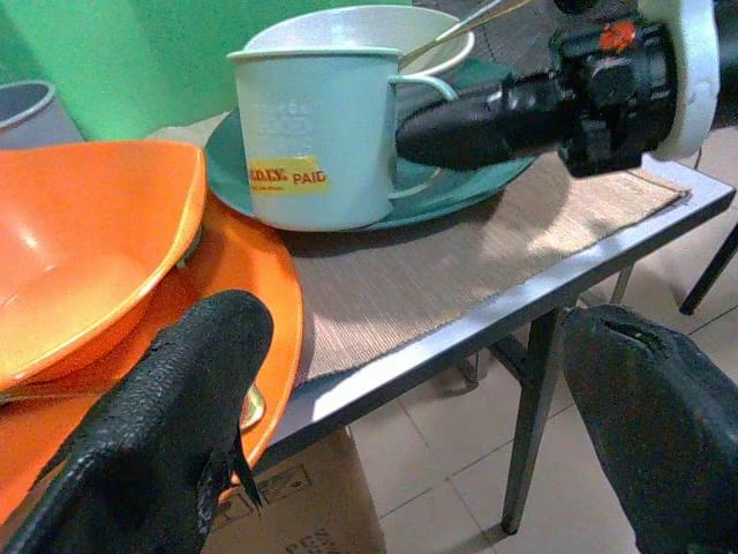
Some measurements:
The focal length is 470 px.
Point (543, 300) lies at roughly 8.8 in from the camera.
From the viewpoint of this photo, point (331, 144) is 8.0 in away.
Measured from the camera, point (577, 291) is 9.2 in away.
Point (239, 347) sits 3.3 in from the camera.
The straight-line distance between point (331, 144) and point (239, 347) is 5.5 in.
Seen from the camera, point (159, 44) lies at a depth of 14.3 in.
